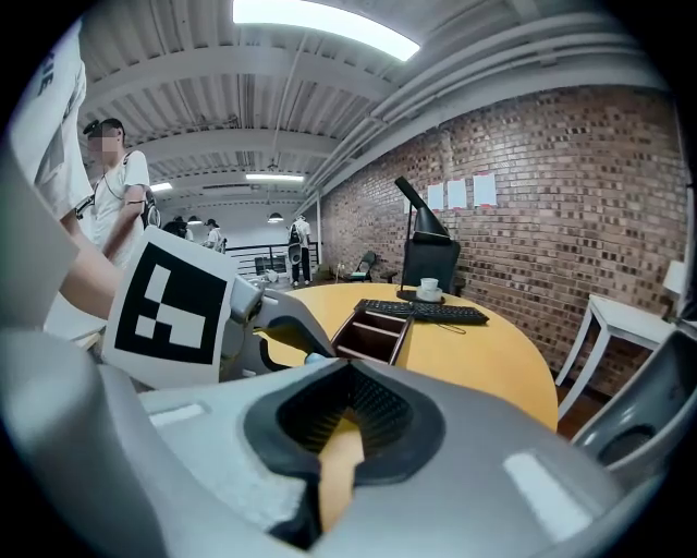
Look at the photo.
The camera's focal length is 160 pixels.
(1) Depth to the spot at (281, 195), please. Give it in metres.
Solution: 4.61 meters
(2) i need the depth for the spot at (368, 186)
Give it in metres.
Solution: 2.69 meters
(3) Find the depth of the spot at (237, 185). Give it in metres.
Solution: 3.60 meters
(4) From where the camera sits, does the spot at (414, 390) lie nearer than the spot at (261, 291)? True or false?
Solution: True
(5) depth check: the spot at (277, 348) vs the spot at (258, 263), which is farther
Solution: The spot at (258, 263)
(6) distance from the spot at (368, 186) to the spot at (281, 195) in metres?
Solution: 3.28 meters
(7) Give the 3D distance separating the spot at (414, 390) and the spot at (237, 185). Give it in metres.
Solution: 5.34 meters
